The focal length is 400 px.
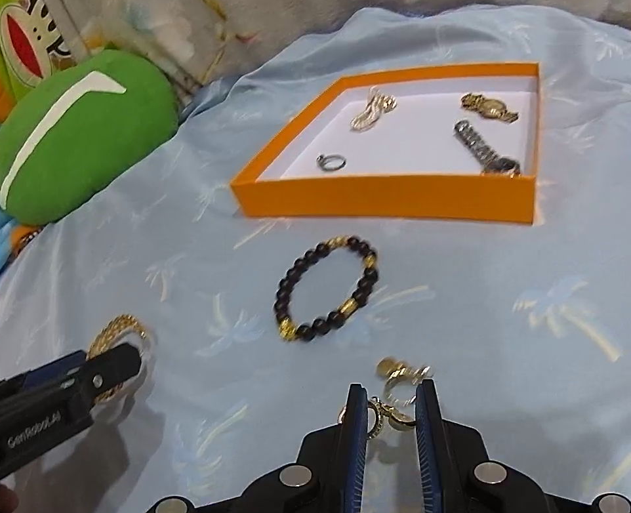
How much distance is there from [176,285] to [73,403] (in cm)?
14.4

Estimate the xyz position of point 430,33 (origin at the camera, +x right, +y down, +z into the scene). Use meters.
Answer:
(0.112, -0.245, 0.382)

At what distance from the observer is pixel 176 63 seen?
0.605 meters

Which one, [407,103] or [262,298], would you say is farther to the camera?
[407,103]

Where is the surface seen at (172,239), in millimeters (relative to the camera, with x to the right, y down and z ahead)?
(-121, -16, 329)

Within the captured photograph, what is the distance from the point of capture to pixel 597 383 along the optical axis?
0.405 feet

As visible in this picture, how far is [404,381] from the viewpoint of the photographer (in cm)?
15.9

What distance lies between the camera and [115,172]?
550mm

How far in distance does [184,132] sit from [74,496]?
440mm

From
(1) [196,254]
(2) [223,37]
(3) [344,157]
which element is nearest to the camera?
(1) [196,254]

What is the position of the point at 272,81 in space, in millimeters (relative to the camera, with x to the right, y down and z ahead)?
(-65, -236, 515)

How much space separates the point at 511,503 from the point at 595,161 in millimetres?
247

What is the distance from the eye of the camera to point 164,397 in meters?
0.200

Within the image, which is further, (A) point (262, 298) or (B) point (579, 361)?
(A) point (262, 298)

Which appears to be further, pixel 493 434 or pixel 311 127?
pixel 311 127

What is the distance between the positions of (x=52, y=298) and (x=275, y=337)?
0.285 m

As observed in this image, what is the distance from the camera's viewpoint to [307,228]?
0.878 ft

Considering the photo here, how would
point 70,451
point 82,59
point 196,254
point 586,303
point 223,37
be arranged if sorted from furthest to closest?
point 82,59 → point 223,37 → point 196,254 → point 70,451 → point 586,303

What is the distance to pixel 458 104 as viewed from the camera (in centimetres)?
33.8

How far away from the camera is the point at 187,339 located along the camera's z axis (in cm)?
22.8

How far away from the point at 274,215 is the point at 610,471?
9.95 inches

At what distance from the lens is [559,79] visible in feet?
0.999

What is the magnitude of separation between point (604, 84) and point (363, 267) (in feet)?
0.909
